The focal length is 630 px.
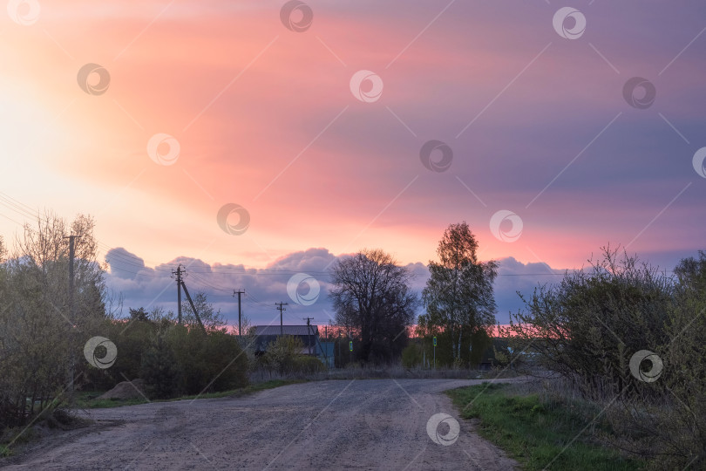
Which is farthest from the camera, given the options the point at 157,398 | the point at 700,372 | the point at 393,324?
the point at 393,324

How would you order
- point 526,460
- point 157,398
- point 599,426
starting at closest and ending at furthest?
point 526,460 → point 599,426 → point 157,398

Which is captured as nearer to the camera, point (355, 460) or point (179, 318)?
point (355, 460)

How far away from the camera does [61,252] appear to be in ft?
93.4

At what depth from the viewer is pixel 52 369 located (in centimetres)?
1520

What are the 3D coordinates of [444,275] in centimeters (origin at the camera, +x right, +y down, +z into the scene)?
(811, 350, 5575)

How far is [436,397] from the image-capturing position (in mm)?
24422

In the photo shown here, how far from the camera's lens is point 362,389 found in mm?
30047

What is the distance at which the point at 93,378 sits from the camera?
37906mm

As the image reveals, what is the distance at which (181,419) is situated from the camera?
17.2m

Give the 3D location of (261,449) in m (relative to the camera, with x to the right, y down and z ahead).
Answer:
(-1.63, 3.84, 11.34)

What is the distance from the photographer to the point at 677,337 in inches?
336

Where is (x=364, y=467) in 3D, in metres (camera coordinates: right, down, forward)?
(0.18, 3.53, 9.59)

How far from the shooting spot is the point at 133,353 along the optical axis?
1515 inches

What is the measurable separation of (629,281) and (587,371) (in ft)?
9.26

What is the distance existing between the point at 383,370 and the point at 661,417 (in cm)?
3857

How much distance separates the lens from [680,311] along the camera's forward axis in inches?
343

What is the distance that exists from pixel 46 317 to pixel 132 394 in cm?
1706

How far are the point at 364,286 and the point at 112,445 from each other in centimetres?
5720

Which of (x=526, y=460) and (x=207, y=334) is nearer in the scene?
(x=526, y=460)

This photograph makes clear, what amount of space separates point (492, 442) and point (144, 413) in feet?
38.7

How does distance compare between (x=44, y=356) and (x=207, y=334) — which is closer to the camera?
(x=44, y=356)

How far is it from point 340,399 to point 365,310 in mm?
44437
